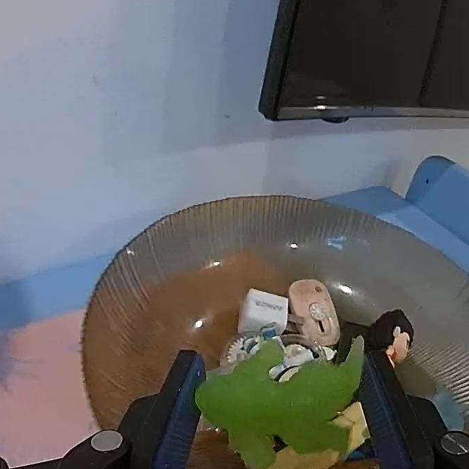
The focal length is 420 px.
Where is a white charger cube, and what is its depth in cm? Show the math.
Position in the image: (261, 311)
Edge pixels: (241, 310), (287, 318)
Size in the image = sqrt((287 - 241)^2 + (318 - 310)^2) = 47 px
Actual size ≈ 3.2 cm
Depth = focal length * actual size / size in the image = 420 * 3.2 / 47 = 28.6 cm
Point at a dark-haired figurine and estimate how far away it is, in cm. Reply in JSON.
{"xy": [396, 330], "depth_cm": 28.4}
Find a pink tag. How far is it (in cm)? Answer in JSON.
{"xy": [315, 311], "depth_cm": 31.6}
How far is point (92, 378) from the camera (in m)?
0.177
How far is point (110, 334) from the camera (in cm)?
21.2
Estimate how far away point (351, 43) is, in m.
0.247
